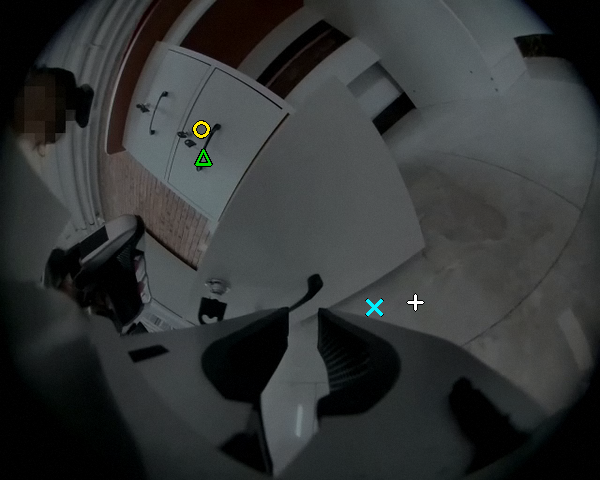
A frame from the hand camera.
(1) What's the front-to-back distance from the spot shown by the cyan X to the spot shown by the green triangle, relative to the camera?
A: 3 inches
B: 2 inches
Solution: A
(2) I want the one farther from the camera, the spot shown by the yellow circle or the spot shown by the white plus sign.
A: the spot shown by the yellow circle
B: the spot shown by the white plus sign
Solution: A
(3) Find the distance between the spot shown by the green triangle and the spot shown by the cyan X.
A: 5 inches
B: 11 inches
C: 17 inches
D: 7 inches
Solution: C
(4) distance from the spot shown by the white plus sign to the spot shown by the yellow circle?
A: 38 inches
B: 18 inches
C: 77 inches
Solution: B
